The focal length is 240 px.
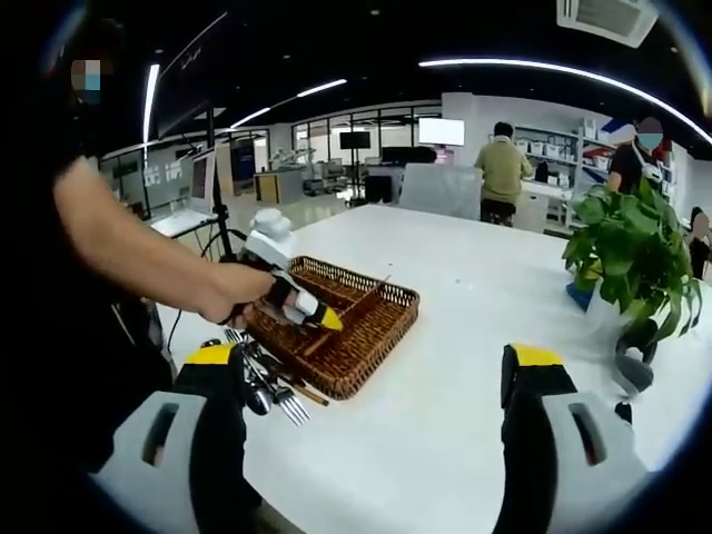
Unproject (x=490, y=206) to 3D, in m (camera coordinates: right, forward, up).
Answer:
(1.207, 2.114, 0.419)

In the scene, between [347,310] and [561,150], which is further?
[561,150]

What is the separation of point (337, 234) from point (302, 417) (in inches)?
28.90

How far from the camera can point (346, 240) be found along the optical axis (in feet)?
2.795

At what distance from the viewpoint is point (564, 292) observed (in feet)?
1.521

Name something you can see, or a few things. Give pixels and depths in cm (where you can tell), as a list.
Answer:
- white table [478,299]: 48.8 cm
- potted plant [634,263]

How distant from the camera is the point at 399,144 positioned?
570.2 cm

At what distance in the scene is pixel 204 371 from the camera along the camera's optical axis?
0.069 metres

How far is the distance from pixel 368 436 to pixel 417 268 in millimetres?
472

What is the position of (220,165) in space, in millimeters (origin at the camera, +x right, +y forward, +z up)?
(-3996, 5133, 2234)

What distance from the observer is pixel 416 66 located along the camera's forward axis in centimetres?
343.2

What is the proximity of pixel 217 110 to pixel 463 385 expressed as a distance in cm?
620.8

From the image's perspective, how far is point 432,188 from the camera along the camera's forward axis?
1207 millimetres

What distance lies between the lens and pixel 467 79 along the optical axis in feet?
12.269

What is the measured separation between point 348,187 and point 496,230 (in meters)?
5.157

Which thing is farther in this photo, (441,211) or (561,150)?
(561,150)

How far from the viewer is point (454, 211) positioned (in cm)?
114.1

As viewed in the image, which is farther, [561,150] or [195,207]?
[561,150]
